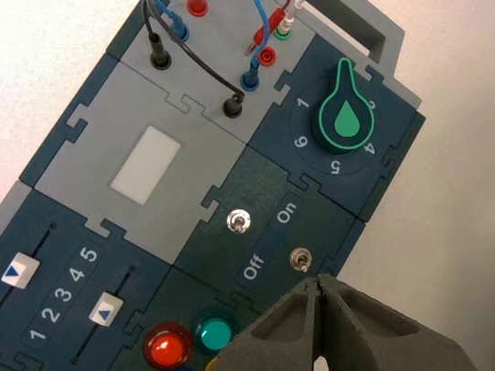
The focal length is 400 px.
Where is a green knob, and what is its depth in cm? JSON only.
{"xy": [345, 118], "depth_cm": 27.7}
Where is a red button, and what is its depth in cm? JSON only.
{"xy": [168, 348], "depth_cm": 26.2}
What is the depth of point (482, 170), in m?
0.431
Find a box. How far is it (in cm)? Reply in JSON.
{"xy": [179, 120], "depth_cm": 27.0}
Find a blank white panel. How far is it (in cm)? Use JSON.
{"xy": [145, 165], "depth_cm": 26.5}
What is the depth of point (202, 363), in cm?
27.9
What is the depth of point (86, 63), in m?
0.329
